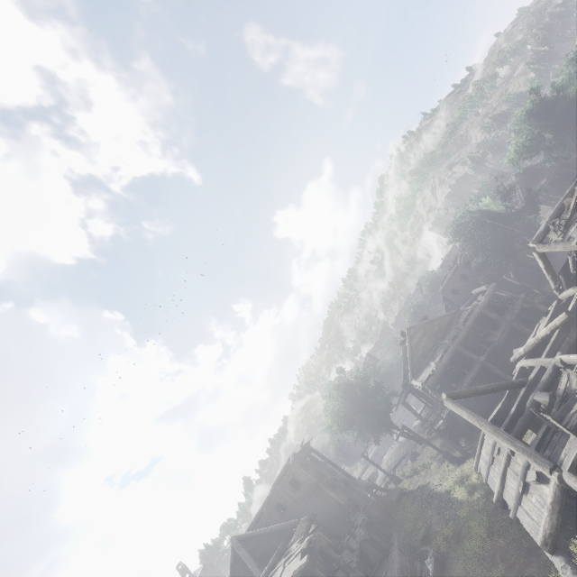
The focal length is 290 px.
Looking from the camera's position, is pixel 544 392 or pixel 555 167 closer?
pixel 544 392

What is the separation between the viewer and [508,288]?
34.7 meters

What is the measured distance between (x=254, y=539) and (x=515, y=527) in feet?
53.7

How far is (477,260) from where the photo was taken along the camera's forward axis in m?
32.0

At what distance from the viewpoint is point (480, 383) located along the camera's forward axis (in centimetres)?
2578

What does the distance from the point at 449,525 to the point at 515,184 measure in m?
33.1

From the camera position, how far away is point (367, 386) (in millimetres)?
34688

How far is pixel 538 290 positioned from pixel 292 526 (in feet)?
93.8

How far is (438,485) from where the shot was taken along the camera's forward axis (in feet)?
76.9

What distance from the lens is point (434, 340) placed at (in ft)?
93.6

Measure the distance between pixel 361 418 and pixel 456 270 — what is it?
21838 millimetres

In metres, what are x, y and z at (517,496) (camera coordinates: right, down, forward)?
(9.03, 8.18, 11.35)

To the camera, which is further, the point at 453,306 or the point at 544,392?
the point at 453,306

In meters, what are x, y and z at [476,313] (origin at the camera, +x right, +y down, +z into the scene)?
(16.98, 2.24, 26.06)

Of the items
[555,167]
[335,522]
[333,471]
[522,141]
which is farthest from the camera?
[555,167]

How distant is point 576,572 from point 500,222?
31135 millimetres

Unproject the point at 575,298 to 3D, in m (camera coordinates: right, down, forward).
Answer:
(15.23, 0.55, 15.30)

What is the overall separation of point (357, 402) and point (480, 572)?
23.5m

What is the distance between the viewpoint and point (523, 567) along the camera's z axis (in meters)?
12.2

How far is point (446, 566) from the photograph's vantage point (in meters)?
15.8

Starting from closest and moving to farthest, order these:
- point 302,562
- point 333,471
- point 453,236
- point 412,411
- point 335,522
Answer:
1. point 302,562
2. point 335,522
3. point 333,471
4. point 412,411
5. point 453,236

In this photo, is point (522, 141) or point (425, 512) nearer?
point (425, 512)

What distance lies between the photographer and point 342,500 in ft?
78.9
